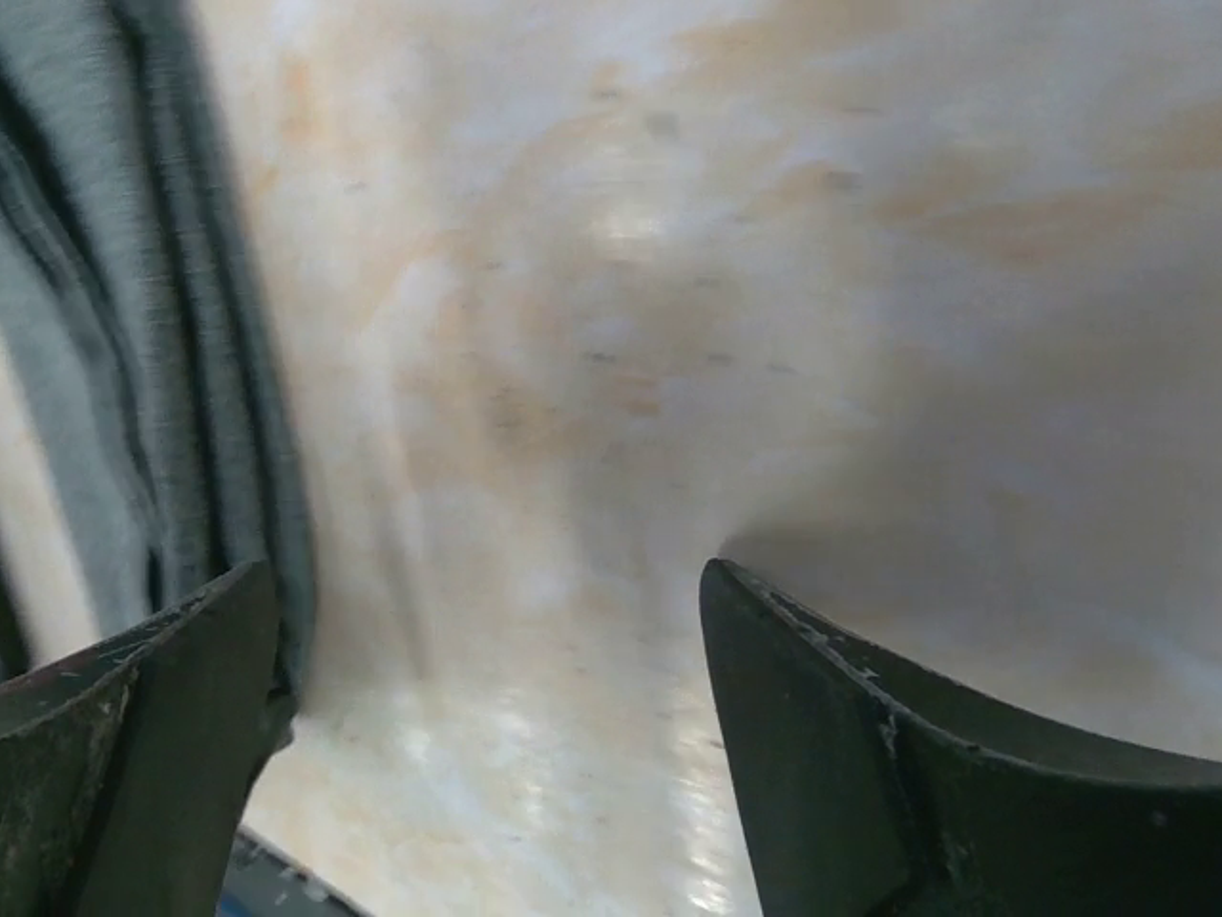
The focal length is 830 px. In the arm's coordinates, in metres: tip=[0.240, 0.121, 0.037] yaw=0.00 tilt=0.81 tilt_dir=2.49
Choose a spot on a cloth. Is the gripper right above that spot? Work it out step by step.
Cloth: pixel (37, 96)
Where the gripper would land: (579, 522)
Offset right in the picture ≈ -0.177 m
Offset up in the picture ≈ 0.080 m
Picture right, in the arm's axes = (cos(yaw), sin(yaw)) = (cos(0.00), sin(0.00)) = (1.000, 0.000)
Picture up, in the arm's axes = (-sin(yaw), cos(yaw)) = (0.000, 1.000)
Move = offset right × picture right + offset up × picture up = -0.177 × (1.000, 0.000) + 0.080 × (0.000, 1.000) = (-0.177, 0.080) m
Goal = tip + move = (0.240, 0.121) + (-0.177, 0.080) = (0.063, 0.201) m
Length of the move = √((-0.177)² + 0.080²) = 0.194 m
Lined up (within 0.02 m)? 0.194 ≥ 0.02, so no
